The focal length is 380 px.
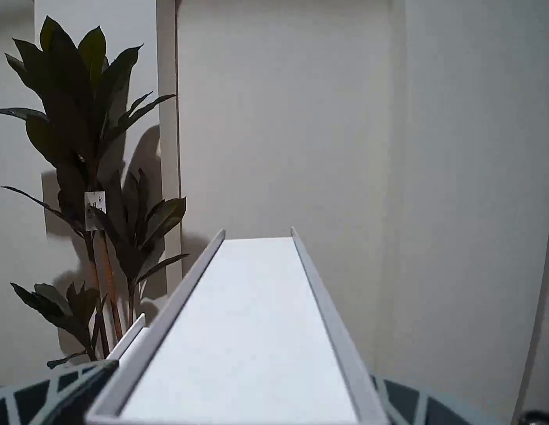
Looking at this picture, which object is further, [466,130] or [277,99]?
[277,99]

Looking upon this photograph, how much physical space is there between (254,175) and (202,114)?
30.7cm

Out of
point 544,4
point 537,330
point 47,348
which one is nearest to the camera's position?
point 544,4

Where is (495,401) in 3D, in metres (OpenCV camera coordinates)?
(0.821, 0.666, 1.293)

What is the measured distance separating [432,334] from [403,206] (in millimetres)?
453

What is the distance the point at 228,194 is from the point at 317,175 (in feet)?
1.137

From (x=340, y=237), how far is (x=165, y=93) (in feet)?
2.709

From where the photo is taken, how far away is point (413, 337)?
129.4 cm

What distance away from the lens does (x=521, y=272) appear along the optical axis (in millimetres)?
1242

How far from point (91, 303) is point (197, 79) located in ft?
2.989

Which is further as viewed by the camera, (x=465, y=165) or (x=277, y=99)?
(x=277, y=99)

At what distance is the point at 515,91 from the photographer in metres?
1.191

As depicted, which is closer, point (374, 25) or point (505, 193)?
point (505, 193)

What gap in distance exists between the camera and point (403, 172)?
1.264 metres

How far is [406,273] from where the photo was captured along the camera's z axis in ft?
4.182

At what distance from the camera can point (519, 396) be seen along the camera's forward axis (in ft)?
4.823

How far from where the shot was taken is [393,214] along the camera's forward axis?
53.28 inches

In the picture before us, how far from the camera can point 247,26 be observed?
4.641ft

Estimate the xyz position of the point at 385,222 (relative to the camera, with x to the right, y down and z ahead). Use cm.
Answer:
(41.2, 3.0, 143.9)

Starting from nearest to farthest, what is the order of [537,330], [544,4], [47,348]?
[544,4], [537,330], [47,348]

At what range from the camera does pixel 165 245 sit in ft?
4.599

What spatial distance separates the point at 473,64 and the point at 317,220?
0.720 m

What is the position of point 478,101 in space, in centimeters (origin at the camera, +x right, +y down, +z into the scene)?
(63.7, -35.0, 120.5)
